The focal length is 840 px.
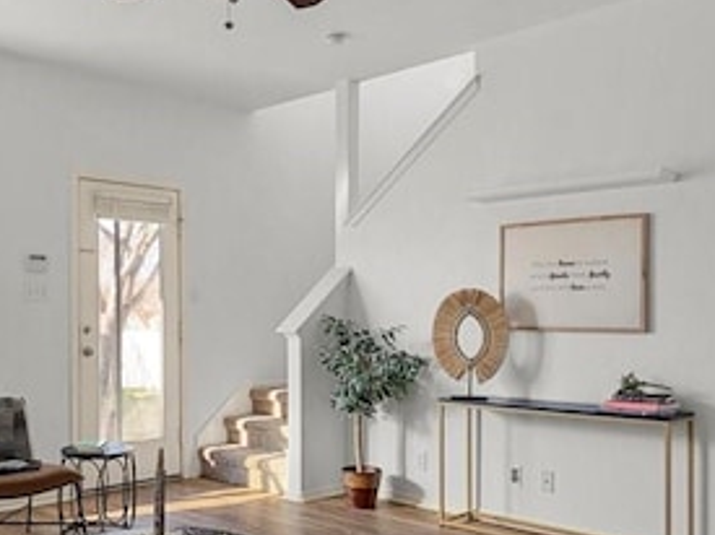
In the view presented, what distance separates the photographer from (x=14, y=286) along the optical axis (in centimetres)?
503

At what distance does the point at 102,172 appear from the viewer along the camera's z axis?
5.60 meters

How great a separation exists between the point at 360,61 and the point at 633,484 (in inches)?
118

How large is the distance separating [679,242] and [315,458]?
2564 mm

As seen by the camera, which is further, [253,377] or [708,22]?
[253,377]

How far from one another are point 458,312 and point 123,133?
104 inches

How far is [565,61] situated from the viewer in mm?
4855

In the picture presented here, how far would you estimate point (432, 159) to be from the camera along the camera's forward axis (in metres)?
5.36

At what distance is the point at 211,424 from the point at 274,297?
1.22m

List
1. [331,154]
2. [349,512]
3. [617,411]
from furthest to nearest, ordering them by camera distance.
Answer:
[331,154], [349,512], [617,411]

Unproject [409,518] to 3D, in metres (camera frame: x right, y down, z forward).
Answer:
(0.30, 1.52, 5.01)

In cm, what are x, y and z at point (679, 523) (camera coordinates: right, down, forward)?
(156, 127, 428)

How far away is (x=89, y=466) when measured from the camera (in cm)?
544

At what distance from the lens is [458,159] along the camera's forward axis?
17.2 feet

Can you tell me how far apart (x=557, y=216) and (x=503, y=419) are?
1194 mm

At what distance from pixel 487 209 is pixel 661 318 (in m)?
1.18

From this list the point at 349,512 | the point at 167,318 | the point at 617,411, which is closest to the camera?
the point at 617,411

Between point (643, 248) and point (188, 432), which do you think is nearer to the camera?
point (643, 248)

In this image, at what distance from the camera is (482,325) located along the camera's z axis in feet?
16.1

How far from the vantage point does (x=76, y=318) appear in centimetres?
536

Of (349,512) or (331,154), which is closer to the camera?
(349,512)

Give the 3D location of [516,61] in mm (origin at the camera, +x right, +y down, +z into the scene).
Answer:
(873, -1164, 5042)

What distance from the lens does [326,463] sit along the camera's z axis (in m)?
5.58
